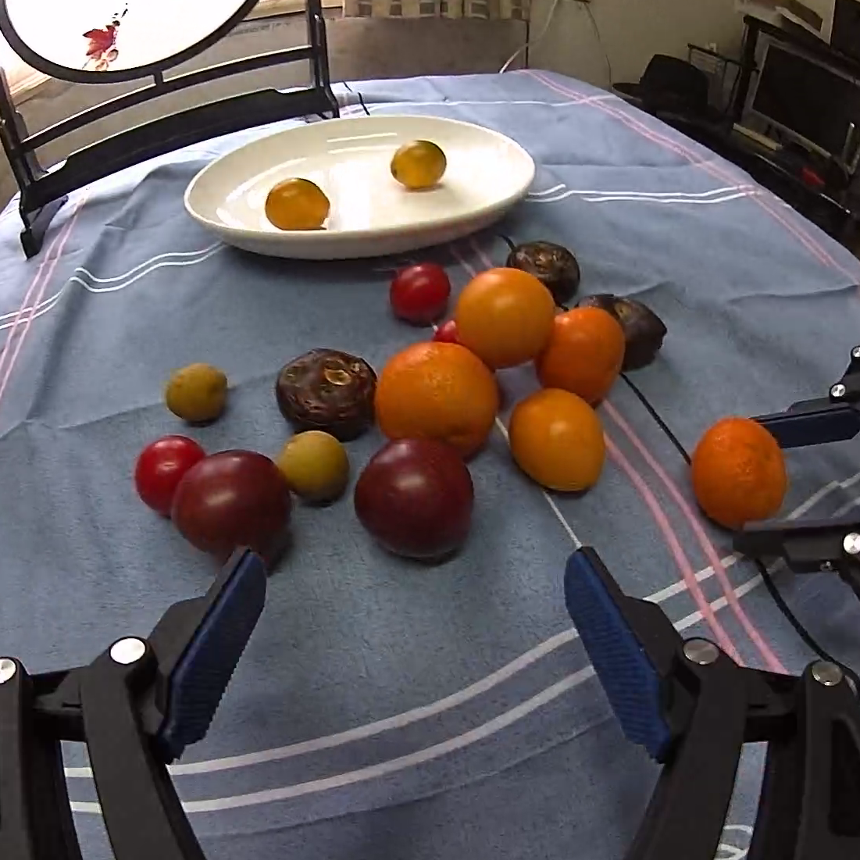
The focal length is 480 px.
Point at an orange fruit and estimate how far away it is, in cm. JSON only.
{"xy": [435, 392], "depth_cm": 16.3}
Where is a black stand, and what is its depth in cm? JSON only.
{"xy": [44, 187], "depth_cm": 35.4}
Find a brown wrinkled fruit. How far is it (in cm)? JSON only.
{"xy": [644, 328], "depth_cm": 20.9}
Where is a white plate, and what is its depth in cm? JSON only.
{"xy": [344, 155], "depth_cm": 37.5}
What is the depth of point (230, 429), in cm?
20.0
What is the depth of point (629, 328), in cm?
21.0
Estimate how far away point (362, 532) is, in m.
0.17
